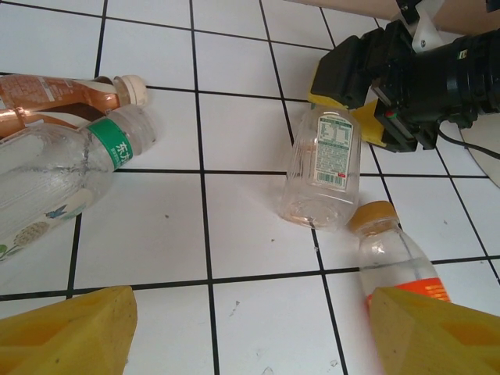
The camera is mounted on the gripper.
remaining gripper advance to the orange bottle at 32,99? 15.4 centimeters ahead.
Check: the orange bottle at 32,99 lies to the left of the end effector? yes
